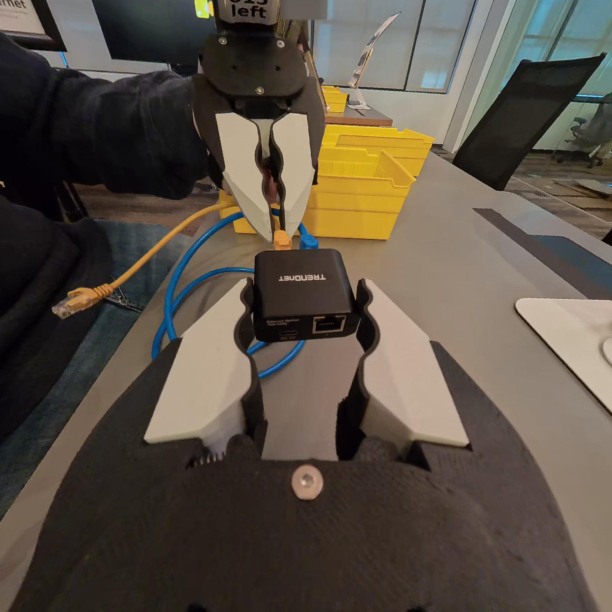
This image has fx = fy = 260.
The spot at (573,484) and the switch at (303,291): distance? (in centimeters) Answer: Somewhere around 24.2 cm.
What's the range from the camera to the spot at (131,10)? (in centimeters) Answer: It's about 257.3 cm away.
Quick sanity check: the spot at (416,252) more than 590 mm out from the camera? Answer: no
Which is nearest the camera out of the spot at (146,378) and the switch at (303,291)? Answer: The spot at (146,378), it seems.
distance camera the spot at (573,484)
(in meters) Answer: Roughly 0.184 m.
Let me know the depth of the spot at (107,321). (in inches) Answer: That's 11.5 in.
